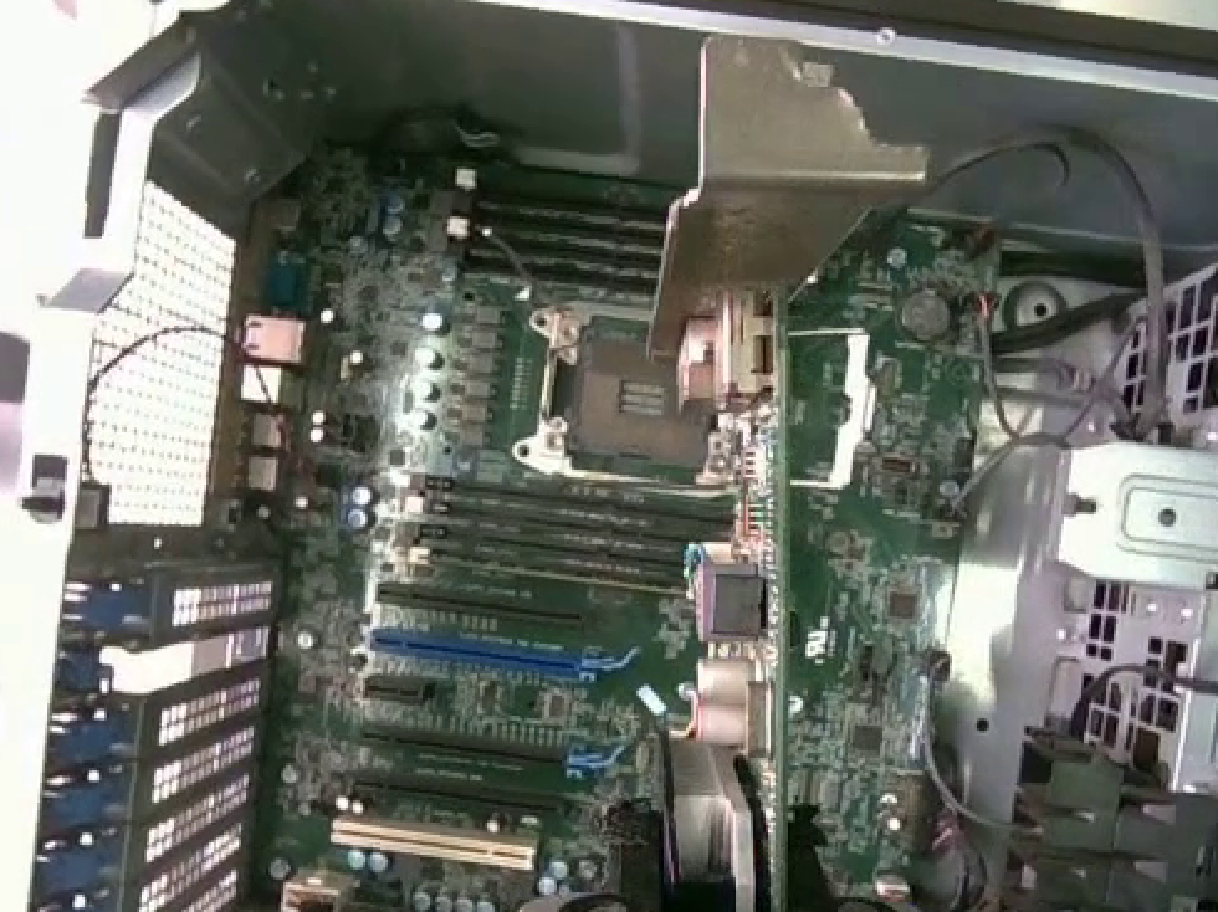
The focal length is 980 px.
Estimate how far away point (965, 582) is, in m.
0.432
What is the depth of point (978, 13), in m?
0.268
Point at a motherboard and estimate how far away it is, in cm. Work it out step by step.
Pixel: (585, 567)
Edges: (273, 527), (953, 566)
Size in pixels = √((953 - 273)² + (566 - 527)²) = 681 px
Physical size ≈ 29.1 cm
Distance from the camera = focal length · physical size / size in pixels = 980 · 29.1 / 681 = 41.9 cm
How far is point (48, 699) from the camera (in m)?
0.270
